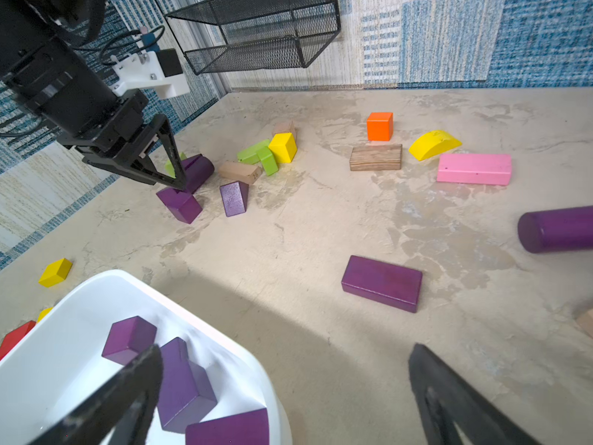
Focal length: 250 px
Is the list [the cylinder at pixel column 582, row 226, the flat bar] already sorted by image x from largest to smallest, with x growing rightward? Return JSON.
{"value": "yes"}
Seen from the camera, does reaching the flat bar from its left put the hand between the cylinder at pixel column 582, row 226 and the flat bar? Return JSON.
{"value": "no"}
